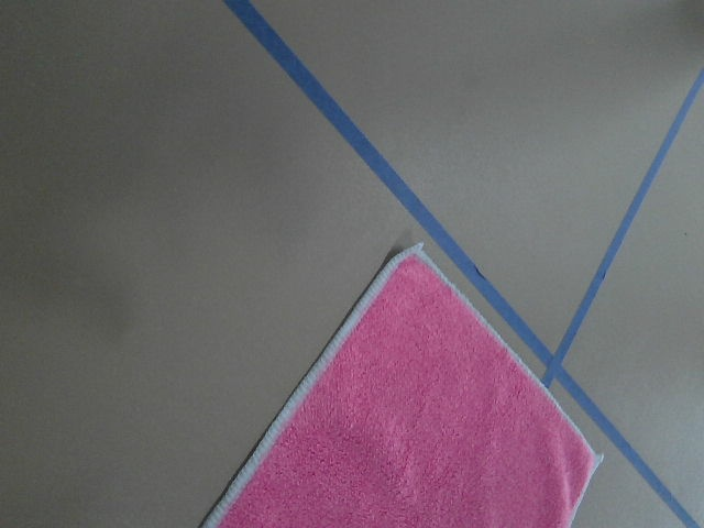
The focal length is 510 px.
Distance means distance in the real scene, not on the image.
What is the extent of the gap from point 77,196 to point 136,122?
0.037m

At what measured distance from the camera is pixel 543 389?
326mm

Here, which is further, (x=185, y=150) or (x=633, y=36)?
(x=633, y=36)

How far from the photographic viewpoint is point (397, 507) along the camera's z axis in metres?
0.266

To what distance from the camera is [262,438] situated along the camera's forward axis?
0.766ft

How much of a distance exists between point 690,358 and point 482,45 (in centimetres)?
31.5

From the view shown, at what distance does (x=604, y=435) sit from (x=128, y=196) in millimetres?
346

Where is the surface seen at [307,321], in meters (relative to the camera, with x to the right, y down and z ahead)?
(-0.021, 0.026, 0.243)

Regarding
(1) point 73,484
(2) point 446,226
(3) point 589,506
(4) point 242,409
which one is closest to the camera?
(1) point 73,484

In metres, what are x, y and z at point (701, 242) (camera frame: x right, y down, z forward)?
(0.292, -0.020, 0.426)

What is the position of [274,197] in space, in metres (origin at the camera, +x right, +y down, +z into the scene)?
(-0.035, -0.031, 0.233)

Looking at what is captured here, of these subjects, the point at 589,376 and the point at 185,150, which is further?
the point at 589,376

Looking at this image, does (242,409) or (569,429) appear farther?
(569,429)

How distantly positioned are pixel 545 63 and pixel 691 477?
0.363 meters

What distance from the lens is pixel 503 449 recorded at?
1.001 ft

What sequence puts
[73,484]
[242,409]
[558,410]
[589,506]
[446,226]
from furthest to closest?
[589,506] → [558,410] → [446,226] → [242,409] → [73,484]

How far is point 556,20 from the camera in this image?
12.91 inches

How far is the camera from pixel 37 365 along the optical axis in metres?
0.188

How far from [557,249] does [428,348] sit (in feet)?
0.399

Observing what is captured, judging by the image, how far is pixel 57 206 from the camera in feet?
0.624

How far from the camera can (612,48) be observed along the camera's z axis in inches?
14.11

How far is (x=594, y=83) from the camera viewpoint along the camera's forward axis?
34.9cm

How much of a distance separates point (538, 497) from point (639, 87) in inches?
11.79
